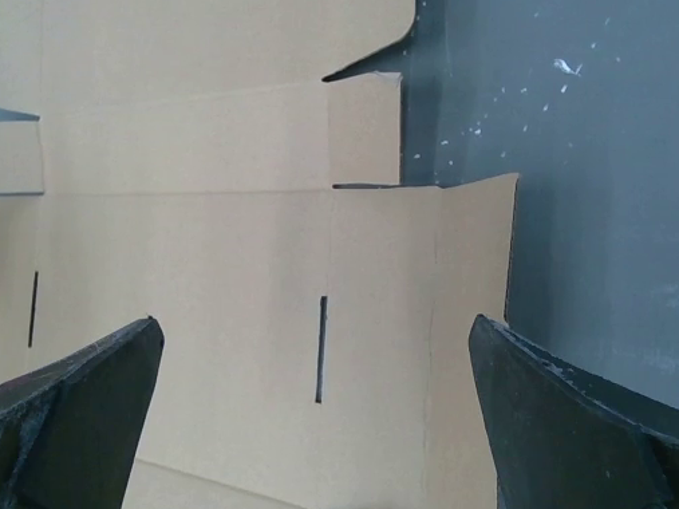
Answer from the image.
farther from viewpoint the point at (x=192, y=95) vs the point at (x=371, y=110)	point at (x=192, y=95)
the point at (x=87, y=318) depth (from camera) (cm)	37.9
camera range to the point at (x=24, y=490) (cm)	7.9
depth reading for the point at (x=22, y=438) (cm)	7.9
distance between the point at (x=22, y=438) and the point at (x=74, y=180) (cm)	36.3
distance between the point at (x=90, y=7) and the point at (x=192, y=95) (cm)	13.7
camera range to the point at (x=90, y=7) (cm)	40.2
